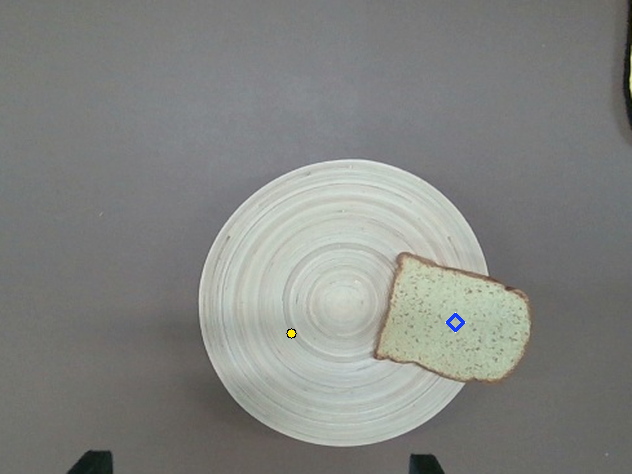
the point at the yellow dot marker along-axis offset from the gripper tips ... 37.6 centimeters
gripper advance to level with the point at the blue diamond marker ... 34.0 centimeters
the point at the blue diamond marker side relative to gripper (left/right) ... Right
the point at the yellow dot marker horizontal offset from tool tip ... 0.6 centimeters to the right
